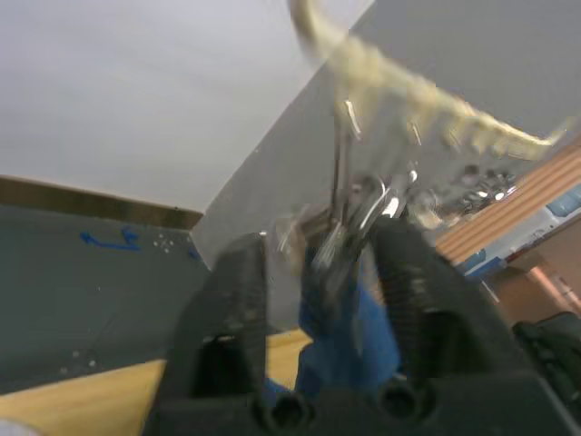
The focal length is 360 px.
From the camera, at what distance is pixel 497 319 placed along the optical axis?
2.75 inches

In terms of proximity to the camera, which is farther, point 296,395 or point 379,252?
point 379,252

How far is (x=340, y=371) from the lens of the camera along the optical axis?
122 millimetres

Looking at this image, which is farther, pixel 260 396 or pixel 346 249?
pixel 346 249

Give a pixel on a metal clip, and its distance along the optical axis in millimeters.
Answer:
[350,213], 107 millimeters

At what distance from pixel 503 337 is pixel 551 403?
16 mm

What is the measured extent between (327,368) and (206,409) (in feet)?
0.25

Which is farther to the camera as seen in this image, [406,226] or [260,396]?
[406,226]

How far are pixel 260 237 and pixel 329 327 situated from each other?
0.143 ft

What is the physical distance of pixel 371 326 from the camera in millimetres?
115

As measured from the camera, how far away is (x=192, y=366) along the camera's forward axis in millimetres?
71

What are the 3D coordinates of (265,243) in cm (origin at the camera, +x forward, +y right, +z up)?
(10.0, -0.7, -0.8)

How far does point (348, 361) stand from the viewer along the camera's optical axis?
0.12 meters

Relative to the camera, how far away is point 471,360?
0.220 ft

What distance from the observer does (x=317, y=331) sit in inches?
4.97

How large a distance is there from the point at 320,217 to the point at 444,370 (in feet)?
0.18

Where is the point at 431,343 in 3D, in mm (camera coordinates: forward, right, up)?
(74, 29, -27)

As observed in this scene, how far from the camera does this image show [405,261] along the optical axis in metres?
0.08
